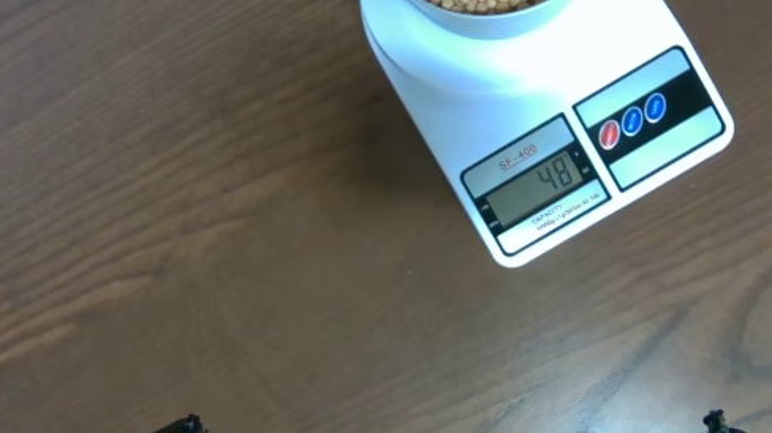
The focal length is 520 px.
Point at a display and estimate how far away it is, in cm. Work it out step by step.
Position in the image: (551, 179)
Opposite edges: (495, 212), (575, 164)
Size in pixels = sqrt((575 - 495)**2 + (212 - 164)**2) = 93 px
Physical size ~ 5.1 cm
Depth = focal length * physical size / size in pixels = 520 * 5.1 / 93 = 28.5 cm
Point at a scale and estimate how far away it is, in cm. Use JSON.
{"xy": [559, 94], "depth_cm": 28.2}
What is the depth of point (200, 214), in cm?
32.4
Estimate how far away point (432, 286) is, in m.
0.307
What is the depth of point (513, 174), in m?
0.285
